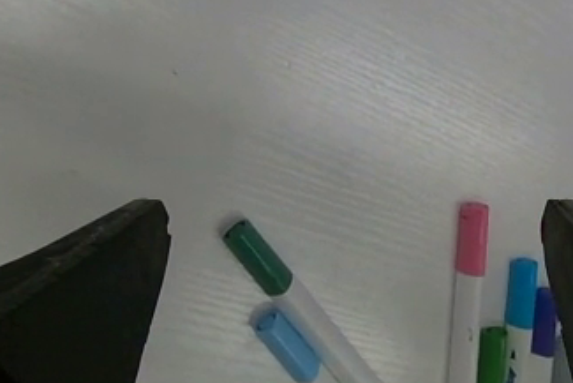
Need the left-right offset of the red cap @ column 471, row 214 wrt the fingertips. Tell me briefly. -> About 1.8 in to the right.
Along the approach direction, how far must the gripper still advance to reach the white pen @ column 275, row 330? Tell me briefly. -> Approx. 1.1 in.
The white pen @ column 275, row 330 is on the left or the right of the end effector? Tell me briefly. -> For the white pen @ column 275, row 330, it's left.
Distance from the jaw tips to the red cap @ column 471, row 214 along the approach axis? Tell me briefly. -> Looks like 3.1 in.
